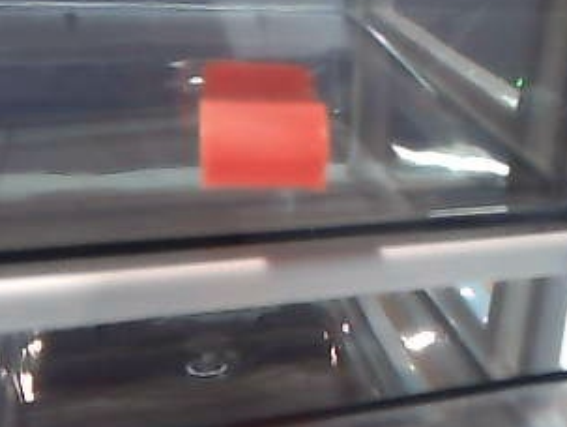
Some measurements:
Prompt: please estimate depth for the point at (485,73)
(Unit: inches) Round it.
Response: Looks like 5 in.

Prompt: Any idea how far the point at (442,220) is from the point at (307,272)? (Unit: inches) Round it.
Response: Just about 1 in.

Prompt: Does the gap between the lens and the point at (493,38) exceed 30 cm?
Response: No.

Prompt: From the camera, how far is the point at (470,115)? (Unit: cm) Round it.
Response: Roughly 12 cm from the viewpoint.

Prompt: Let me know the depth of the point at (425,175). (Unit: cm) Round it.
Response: Somewhere near 13 cm.

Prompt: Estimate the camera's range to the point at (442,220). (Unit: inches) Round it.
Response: 5 in.

